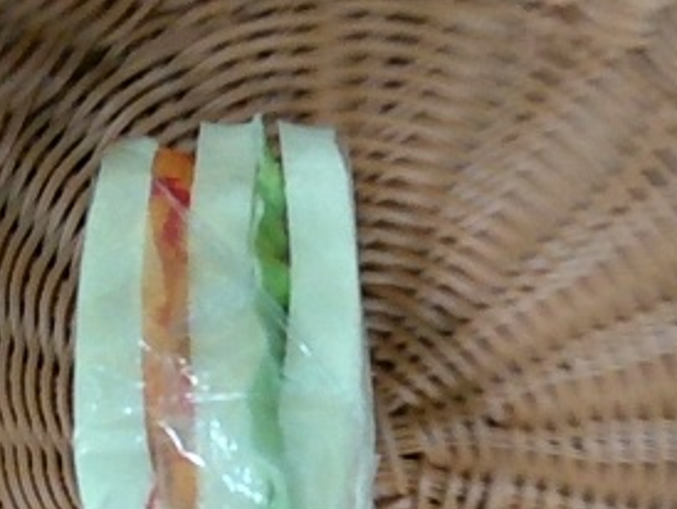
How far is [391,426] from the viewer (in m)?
0.236

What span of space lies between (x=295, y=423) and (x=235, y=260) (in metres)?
0.029

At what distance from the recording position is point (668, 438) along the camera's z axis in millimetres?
216

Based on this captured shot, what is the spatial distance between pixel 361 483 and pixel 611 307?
9.0 cm

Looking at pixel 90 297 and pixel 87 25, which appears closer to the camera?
pixel 90 297

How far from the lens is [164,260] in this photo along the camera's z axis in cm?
15.9

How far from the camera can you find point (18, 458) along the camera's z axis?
258mm

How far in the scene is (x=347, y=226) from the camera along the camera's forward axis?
16.8 cm

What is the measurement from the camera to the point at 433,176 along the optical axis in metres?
0.220

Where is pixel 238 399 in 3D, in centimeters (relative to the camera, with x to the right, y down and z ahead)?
(-1.6, 2.3, 15.0)

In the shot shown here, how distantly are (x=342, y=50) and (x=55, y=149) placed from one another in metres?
0.077

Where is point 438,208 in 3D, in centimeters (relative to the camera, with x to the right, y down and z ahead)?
(2.3, -1.0, 22.1)

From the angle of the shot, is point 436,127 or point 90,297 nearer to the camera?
point 90,297

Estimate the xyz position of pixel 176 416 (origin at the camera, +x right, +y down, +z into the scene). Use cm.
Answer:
(-2.5, 2.5, 14.8)

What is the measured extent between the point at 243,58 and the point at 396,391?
87 millimetres

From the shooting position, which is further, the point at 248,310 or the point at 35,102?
the point at 35,102

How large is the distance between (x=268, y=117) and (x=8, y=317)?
9.0 cm

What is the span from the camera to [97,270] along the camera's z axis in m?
0.159

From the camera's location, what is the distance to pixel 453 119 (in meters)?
0.217

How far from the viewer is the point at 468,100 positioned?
0.215 metres
